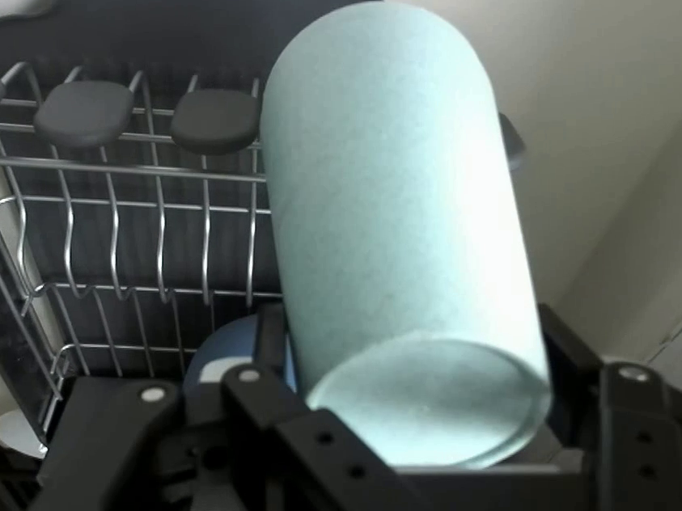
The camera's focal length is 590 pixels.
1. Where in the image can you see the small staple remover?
Not in frame
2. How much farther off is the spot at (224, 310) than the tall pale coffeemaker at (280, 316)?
Not in this picture
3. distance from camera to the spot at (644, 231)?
44.4 cm
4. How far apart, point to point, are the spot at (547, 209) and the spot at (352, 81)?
34.7 cm
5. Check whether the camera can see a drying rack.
Yes
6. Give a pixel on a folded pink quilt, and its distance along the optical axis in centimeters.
Folded pink quilt not visible
